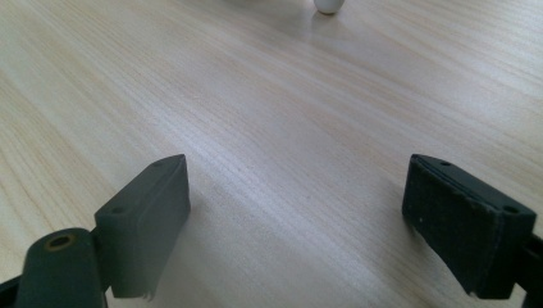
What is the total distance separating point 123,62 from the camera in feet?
0.472

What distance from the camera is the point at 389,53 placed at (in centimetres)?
14.4

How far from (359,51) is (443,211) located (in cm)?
9.8

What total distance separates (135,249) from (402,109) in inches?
4.69

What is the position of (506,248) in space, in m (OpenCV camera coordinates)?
(0.052, 0.020, 0.060)

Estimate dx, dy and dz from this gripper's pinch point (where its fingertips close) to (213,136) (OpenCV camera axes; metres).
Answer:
(-0.034, -0.016, 0.009)

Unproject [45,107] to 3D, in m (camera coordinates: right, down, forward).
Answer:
(-0.107, -0.023, 0.131)

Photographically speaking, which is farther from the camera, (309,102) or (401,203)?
(309,102)

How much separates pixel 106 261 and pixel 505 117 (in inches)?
6.32

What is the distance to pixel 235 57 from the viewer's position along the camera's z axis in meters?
0.144

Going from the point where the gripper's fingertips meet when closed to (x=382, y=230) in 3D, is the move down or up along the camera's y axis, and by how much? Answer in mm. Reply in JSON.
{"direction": "down", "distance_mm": 19}

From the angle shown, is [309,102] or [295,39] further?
[295,39]

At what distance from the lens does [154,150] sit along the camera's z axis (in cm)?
11.9

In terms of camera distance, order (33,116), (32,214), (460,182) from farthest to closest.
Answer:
(33,116) → (32,214) → (460,182)

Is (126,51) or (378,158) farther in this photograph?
(126,51)

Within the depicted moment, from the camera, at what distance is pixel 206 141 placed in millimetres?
120

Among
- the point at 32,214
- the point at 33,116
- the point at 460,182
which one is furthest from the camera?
the point at 33,116

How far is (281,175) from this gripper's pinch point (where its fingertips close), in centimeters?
0.5

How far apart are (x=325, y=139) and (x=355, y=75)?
0.134ft

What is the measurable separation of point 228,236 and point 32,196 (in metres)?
0.081

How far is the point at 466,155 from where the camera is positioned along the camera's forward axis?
115 mm

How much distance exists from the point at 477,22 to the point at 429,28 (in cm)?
2.8

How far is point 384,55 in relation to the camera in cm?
14.3

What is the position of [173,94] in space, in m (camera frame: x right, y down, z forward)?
(-0.046, -0.029, 0.133)

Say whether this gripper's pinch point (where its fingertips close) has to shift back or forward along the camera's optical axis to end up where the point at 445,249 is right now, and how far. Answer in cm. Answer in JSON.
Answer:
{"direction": "back", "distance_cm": 3.8}

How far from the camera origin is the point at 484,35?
0.149m

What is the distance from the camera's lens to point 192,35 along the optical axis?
152mm
